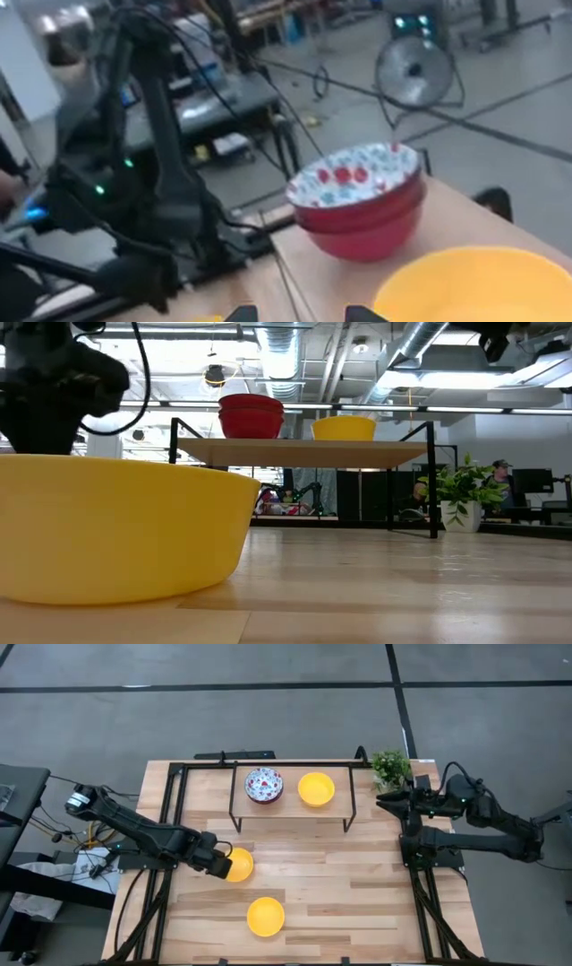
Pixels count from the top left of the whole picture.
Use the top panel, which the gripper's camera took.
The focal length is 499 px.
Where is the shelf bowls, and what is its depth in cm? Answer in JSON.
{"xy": [357, 202], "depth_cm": 39.2}
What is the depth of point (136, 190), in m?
0.58
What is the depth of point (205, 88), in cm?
151.6
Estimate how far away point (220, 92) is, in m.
1.42
